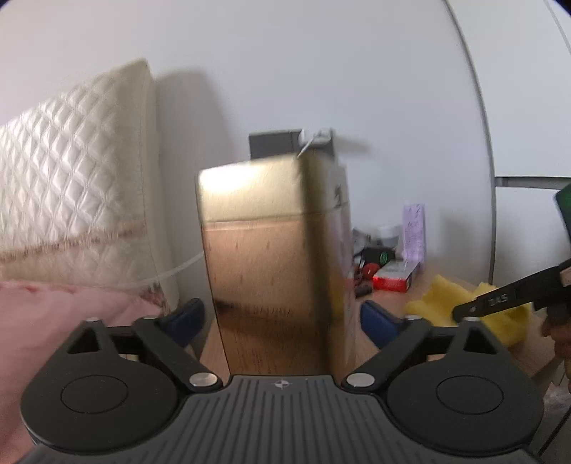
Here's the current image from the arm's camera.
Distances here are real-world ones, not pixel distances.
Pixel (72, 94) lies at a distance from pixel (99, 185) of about 227 millimeters.
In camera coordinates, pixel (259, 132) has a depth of 509 millimeters.
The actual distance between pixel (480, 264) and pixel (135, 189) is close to 802 millimeters.
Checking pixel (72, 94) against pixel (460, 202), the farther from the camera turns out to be pixel (460, 202).
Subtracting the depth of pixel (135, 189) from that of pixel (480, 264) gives 174 millimeters.
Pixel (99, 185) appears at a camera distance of 364 millimeters.
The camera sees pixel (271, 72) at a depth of 490 millimeters.
